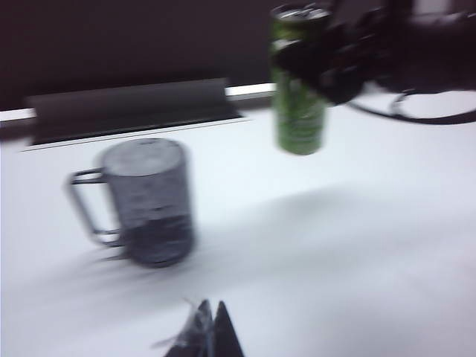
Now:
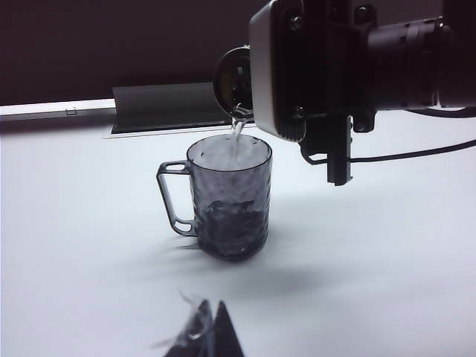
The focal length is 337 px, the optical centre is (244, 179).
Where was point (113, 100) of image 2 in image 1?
[32, 110]
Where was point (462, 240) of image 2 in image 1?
[377, 220]
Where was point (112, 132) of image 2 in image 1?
[32, 143]
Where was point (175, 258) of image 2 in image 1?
[100, 270]
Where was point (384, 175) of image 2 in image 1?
[308, 166]
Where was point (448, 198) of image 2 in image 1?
[365, 183]
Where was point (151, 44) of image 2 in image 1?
[67, 49]
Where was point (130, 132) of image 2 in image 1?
[51, 142]
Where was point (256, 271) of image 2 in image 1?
[185, 273]
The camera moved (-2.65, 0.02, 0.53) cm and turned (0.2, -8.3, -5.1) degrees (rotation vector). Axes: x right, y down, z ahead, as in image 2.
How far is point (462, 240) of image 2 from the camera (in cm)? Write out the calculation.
In image 1: (377, 220)
Lens distortion: small
Corrected for the turn = (377, 220) rotated by (-0.2, 8.3, 5.1) degrees = (433, 239)
Parallax in x = 433 - 462 = -29 px
Pixels from centre = 433 - 244 = 189 px
Depth = (focal length * move right - pixels from centre * move ahead) / parallax = (337 * (-2.65) - 189 * 0.53) / (-29) = (-893.05 - 100.17) / (-29) = -993.22 / (-29) = 34.2 cm
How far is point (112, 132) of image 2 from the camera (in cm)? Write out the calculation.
In image 1: (32, 143)
Lens distortion: small
Corrected for the turn = (32, 143) rotated by (-0.2, 8.3, 5.1) degrees = (98, 132)
Parallax in x = 98 - 112 = -14 px
Pixels from centre = 98 - 244 = -146 px
Depth = (focal length * move right - pixels from centre * move ahead) / parallax = (337 * (-2.65) - (-146) * 0.53) / (-14) = (-893.05 - (-77.38)) / (-14) = -815.67 / (-14) = 58.3 cm
